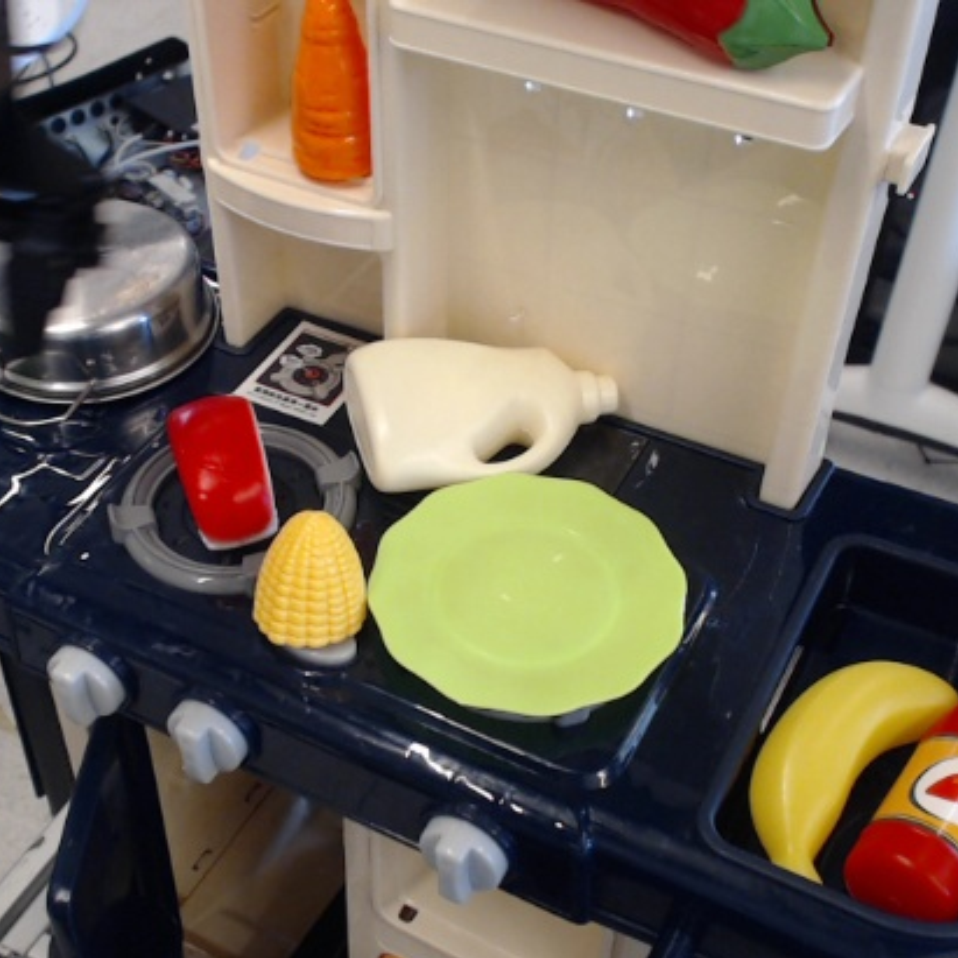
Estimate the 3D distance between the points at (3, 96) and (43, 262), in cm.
4.7
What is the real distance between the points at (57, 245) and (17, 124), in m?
0.036
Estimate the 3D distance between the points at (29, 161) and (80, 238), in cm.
2.5
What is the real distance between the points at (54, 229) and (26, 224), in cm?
0.8
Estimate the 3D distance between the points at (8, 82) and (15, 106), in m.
0.008
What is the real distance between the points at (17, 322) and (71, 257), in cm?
2.9
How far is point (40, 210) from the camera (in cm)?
39.7
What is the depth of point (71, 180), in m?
0.390
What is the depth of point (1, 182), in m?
0.385
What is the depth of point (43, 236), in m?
0.397
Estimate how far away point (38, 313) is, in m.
0.418
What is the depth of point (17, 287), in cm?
41.0
